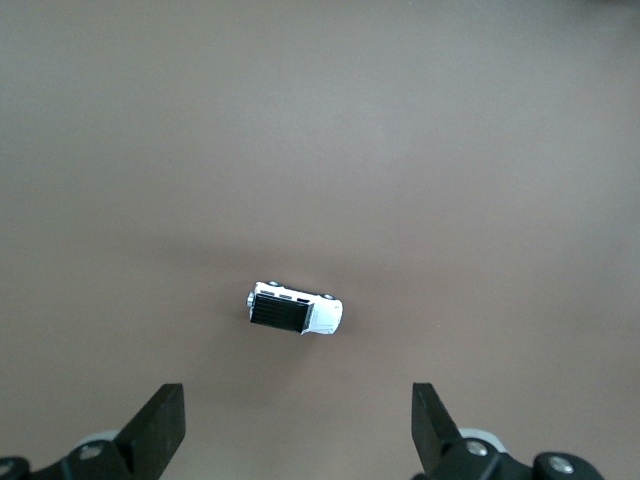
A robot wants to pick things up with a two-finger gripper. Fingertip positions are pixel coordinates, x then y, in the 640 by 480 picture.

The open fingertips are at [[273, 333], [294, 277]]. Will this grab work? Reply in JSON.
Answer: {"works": true}

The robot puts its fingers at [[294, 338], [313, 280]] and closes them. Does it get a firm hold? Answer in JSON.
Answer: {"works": true}

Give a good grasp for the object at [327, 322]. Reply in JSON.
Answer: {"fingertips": [[285, 335], [304, 279]]}

